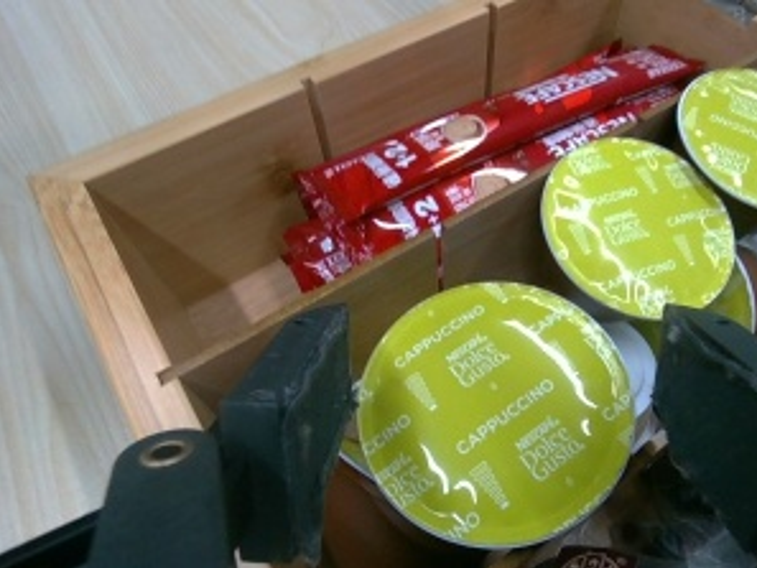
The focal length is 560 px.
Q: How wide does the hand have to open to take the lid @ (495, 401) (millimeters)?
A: 43 mm
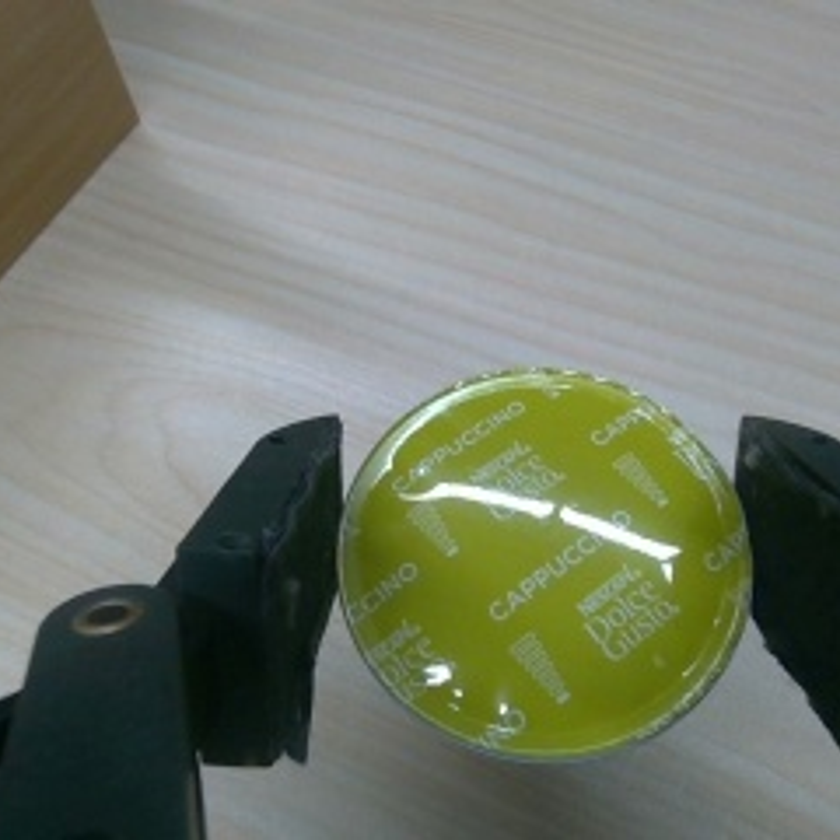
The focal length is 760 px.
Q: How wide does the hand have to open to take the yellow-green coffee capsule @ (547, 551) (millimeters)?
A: 48 mm
